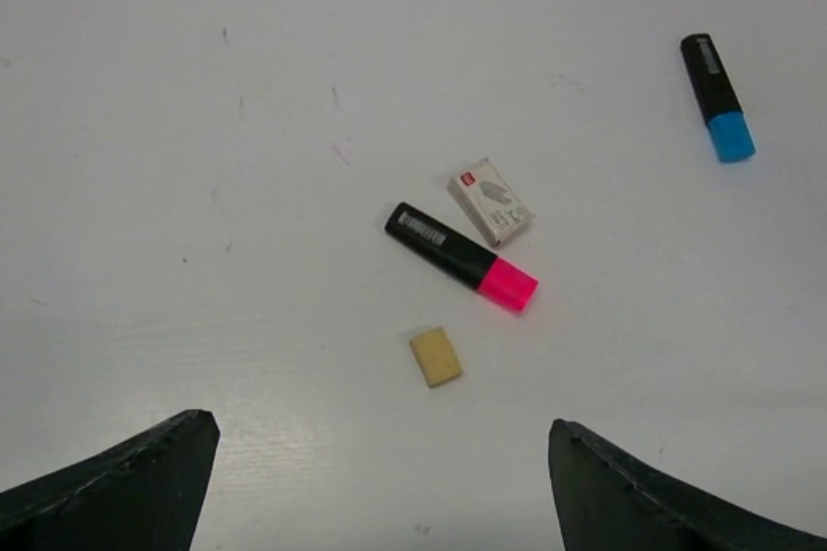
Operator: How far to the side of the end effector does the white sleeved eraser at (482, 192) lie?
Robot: Right: 5.6 cm
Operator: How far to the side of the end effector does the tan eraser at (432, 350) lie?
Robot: Right: 2.2 cm
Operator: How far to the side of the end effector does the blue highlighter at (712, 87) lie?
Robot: Right: 23.3 cm
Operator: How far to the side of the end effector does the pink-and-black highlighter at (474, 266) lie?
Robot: Right: 5.0 cm
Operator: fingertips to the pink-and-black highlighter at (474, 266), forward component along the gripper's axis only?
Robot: About 21.4 cm
